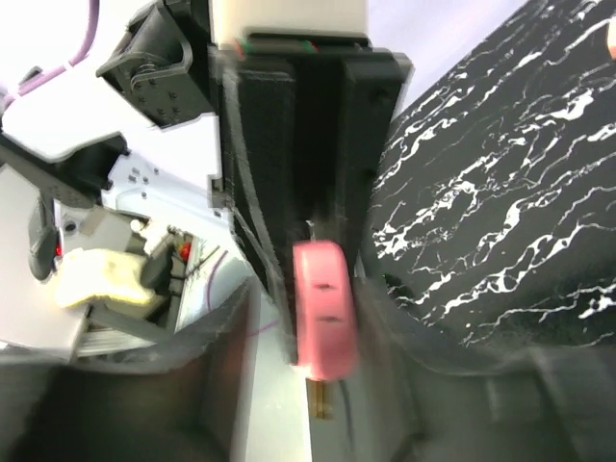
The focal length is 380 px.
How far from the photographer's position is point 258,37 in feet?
0.442

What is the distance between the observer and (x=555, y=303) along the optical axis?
0.338 m

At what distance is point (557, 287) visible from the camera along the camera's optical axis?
34.3 centimetres

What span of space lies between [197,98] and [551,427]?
0.783 ft

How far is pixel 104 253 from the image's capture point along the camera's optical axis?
2.175 m

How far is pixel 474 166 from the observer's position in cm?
48.3

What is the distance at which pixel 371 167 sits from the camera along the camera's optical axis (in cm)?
15.1

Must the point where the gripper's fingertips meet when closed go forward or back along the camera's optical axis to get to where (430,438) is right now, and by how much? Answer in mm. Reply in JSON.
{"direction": "back", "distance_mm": 72}

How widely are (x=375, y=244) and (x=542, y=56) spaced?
0.327 metres

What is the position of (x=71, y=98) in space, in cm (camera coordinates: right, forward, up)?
(-19.2, 29.8, 10.9)

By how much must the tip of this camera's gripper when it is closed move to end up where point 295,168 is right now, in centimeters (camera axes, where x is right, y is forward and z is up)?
(-0.5, 0.4, 4.6)

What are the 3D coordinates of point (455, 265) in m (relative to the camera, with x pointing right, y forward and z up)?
(0.167, 0.436, -0.035)

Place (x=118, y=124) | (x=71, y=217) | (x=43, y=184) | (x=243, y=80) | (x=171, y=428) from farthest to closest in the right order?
1. (x=71, y=217)
2. (x=43, y=184)
3. (x=118, y=124)
4. (x=243, y=80)
5. (x=171, y=428)

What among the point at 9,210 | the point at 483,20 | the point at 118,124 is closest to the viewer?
the point at 118,124

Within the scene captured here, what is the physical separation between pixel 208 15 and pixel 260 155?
0.132 metres

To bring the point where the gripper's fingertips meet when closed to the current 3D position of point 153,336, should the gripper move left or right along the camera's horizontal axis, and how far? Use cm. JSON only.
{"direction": "left", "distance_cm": 3.5}

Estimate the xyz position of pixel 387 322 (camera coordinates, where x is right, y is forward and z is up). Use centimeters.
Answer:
(2.3, 11.6, -2.7)

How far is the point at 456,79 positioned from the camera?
589 mm

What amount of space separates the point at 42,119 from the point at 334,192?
1.021ft

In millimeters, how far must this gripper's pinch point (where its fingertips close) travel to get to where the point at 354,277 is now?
21

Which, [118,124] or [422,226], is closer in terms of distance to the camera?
[118,124]

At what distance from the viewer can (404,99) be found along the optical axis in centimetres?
67.2

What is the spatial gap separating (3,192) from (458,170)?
256.7 cm

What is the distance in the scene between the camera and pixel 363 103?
13.6 cm

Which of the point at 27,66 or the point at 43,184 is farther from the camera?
the point at 27,66

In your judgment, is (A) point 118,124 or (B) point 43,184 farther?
(B) point 43,184

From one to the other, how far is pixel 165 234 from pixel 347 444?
1.177m
